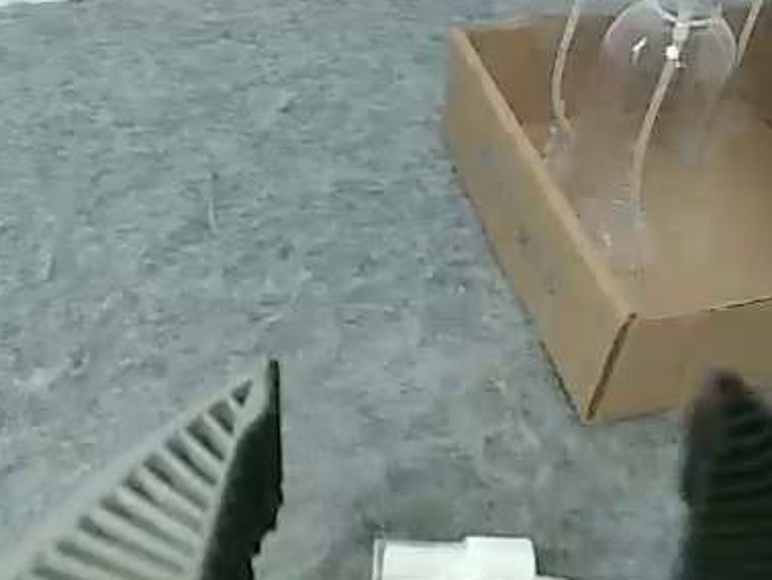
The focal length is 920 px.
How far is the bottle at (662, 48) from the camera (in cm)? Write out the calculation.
True size: about 4.1 cm
Endpoints: (609, 28), (729, 74)
Size in the image = sqrt((729 - 609)^2 + (74 - 28)^2) = 129 px
Depth = focal length * true size / size in the image = 920 * 4.1 / 129 = 29.2 cm
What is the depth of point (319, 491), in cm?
28.2
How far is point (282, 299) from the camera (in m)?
0.341
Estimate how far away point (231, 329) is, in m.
0.328
